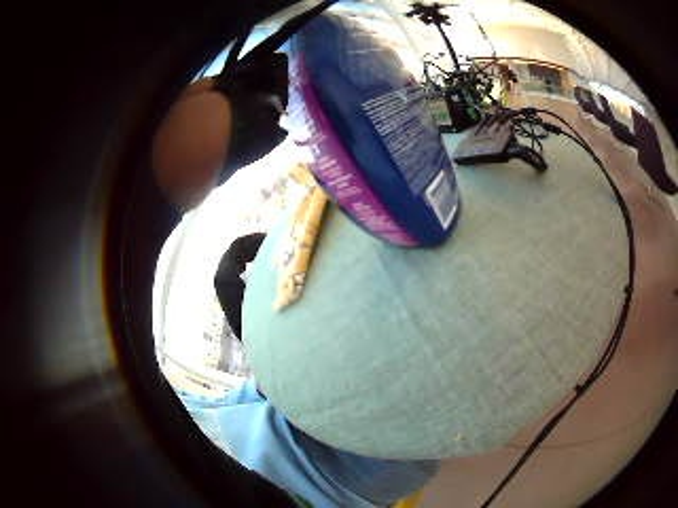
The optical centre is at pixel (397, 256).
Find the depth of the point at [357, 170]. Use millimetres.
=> Roughly 87 millimetres.
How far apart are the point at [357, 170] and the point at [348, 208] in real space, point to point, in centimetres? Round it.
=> Roughly 3 centimetres.
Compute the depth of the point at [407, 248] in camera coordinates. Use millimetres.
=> Roughly 151 millimetres.
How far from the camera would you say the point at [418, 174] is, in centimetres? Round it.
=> Roughly 10 centimetres.
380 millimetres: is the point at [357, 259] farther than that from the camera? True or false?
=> False.
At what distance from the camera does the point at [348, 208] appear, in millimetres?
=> Roughly 114 millimetres.
